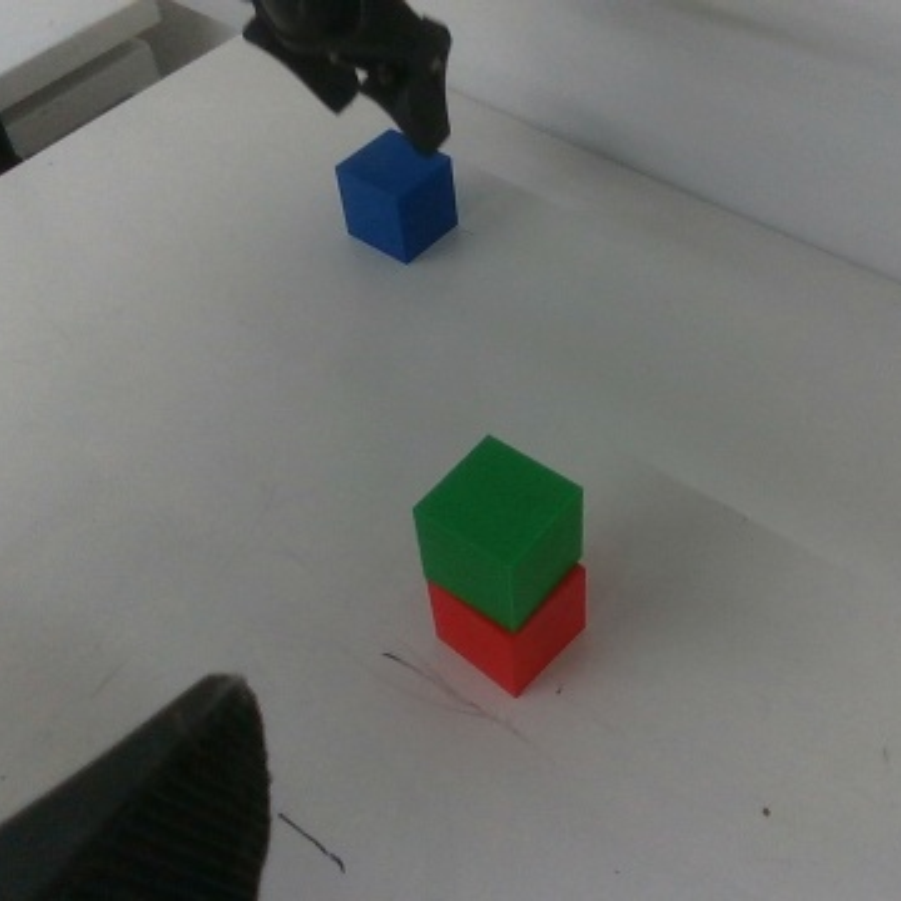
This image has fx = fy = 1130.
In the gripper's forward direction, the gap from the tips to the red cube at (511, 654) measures 33 centimetres.
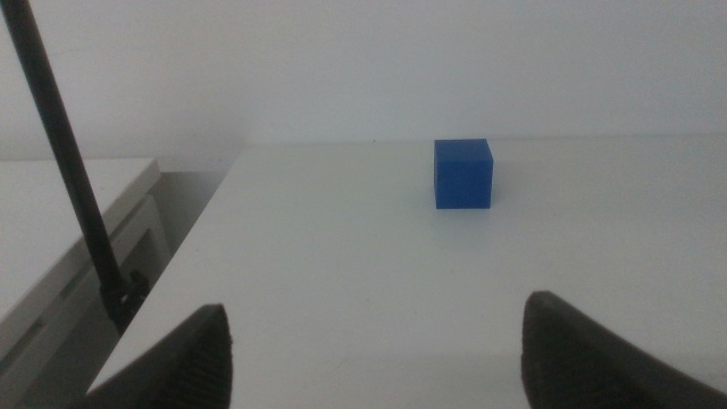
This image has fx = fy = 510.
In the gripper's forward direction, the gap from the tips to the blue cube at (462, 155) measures 34 centimetres.
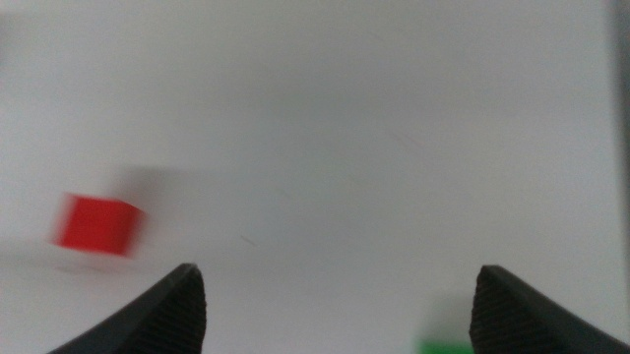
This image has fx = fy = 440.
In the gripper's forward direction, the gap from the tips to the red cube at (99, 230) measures 27 centimetres.
